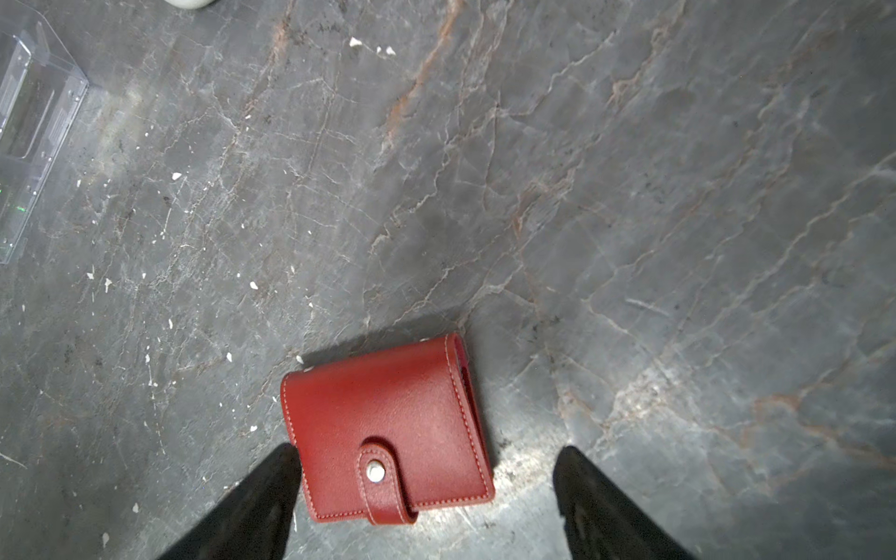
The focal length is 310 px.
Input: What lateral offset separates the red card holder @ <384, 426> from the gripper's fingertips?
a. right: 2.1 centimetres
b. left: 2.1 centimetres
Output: b. left: 2.1 centimetres
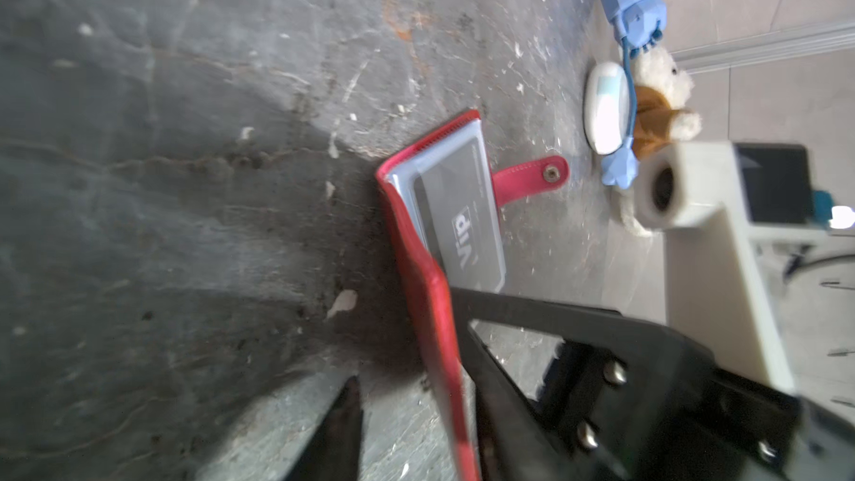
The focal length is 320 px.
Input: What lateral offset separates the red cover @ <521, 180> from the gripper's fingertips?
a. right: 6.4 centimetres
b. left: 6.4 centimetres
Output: a. right: 6.4 centimetres
